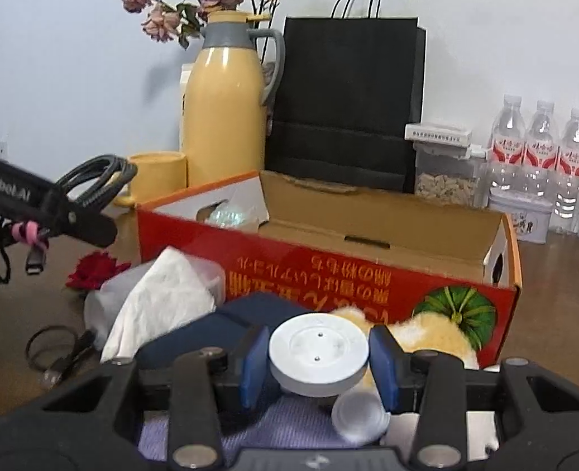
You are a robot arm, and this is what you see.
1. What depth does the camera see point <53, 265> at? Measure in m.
0.405 m
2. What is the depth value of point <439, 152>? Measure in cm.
59.6 cm
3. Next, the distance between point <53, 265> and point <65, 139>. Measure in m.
0.992 m
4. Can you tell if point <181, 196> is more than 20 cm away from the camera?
yes
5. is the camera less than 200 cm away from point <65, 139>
yes
